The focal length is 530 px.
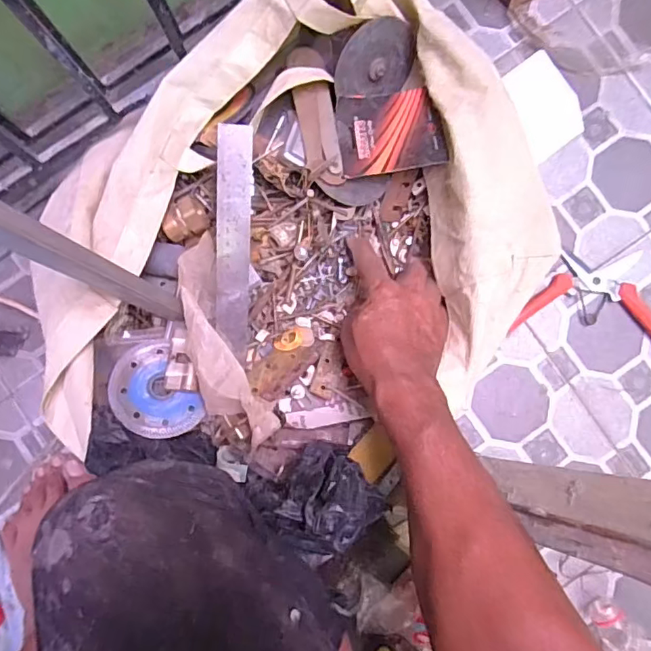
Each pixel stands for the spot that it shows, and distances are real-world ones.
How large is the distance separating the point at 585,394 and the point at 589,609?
218 millimetres

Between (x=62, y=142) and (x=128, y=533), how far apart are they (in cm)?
36.1

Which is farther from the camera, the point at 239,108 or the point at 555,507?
the point at 239,108

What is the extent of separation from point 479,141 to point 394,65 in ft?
0.411

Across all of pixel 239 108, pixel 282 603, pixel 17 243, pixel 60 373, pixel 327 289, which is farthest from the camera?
pixel 327 289

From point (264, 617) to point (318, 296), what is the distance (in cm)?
31.1

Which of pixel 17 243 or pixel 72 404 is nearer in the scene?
pixel 17 243

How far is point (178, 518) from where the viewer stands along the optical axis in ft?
1.178

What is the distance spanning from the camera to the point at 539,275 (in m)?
0.527

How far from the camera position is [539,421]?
1.849 ft

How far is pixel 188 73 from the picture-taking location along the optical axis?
47.3cm

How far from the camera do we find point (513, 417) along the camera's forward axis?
56.1 cm

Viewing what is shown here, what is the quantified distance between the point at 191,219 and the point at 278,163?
102 mm

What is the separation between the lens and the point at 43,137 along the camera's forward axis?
491 millimetres

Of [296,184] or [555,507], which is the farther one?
[296,184]

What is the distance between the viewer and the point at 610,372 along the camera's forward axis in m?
0.565

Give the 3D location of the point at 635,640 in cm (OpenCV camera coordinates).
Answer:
(31.1, 31.6, 53.4)

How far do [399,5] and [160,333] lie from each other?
0.382m

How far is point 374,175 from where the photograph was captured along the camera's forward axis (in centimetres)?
50.1

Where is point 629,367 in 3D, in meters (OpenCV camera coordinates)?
(0.322, 0.044, 0.565)

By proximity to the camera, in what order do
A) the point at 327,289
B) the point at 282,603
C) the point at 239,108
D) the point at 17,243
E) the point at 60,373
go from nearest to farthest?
the point at 17,243 < the point at 282,603 < the point at 60,373 < the point at 239,108 < the point at 327,289

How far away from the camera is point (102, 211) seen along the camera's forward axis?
0.479 m

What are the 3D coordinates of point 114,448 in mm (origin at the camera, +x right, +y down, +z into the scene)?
(-178, 103, 447)
